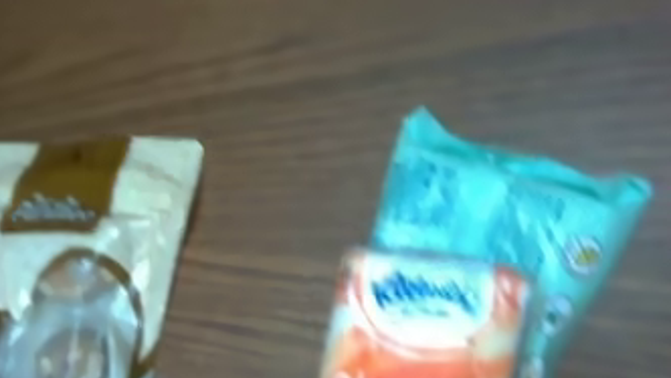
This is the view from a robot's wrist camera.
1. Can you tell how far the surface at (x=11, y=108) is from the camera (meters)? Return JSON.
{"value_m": 0.403}
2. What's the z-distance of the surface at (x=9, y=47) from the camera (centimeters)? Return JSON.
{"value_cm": 41.4}
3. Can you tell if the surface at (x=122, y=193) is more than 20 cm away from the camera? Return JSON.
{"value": true}
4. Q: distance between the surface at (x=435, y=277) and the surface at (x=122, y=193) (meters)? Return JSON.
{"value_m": 0.220}
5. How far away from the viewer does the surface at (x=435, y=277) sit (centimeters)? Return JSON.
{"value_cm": 18.3}
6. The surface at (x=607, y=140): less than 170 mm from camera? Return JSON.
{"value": false}
